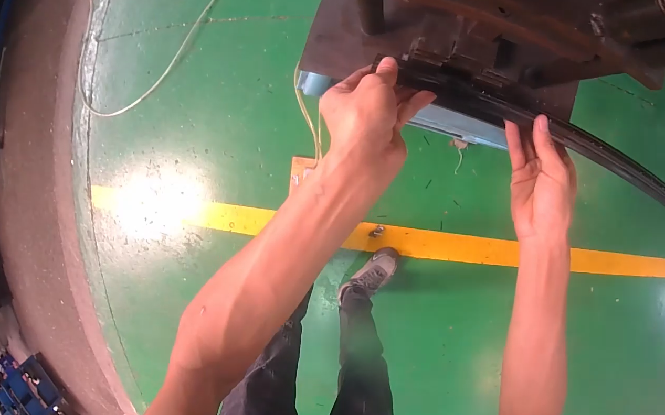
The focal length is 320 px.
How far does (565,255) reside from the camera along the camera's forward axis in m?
0.252

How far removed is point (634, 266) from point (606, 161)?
116.8 centimetres

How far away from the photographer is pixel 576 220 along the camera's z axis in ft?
3.109

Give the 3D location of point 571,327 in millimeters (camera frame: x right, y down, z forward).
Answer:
(1046, 548, 1077)

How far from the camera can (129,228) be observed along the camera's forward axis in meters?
1.194

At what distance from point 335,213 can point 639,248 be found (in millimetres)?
1613

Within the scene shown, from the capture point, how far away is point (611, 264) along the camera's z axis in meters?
0.907

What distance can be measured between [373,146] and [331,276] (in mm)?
962

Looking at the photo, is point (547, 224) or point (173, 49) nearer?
point (547, 224)

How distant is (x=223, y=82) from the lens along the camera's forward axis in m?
1.028

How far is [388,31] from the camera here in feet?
1.056

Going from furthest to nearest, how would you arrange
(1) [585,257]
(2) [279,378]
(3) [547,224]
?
(1) [585,257], (2) [279,378], (3) [547,224]

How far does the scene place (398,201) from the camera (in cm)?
106.3

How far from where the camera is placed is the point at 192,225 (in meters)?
1.172

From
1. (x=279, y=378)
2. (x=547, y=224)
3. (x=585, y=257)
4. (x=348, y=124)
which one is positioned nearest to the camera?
(x=348, y=124)

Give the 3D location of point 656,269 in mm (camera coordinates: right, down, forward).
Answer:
(1395, 270, 852)

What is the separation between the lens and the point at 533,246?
0.271 metres

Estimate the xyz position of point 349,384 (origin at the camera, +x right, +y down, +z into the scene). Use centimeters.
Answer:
(2.3, 38.0, 62.2)

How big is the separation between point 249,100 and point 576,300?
4.928 ft

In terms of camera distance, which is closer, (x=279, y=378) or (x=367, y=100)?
(x=367, y=100)

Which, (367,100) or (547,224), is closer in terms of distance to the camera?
(367,100)

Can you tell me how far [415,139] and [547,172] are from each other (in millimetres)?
743

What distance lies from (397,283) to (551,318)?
88.5cm
